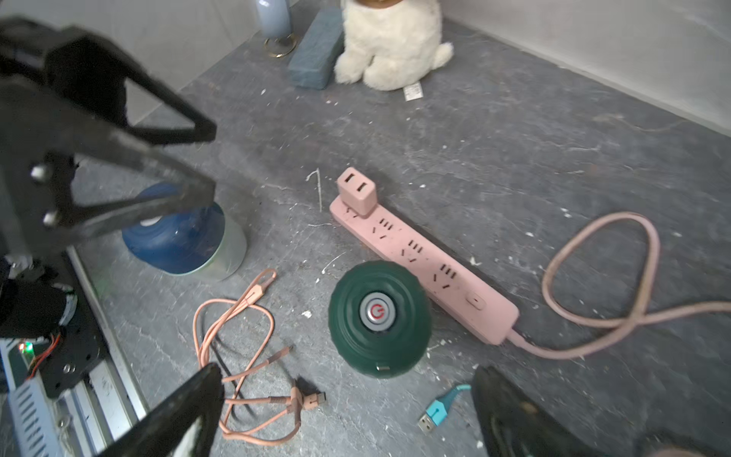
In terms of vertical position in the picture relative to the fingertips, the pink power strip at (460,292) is further up.
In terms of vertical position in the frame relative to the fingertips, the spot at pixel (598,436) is further down.
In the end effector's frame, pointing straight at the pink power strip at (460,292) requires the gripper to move down.
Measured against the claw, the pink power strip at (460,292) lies right.
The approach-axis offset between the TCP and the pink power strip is 14.8 cm.
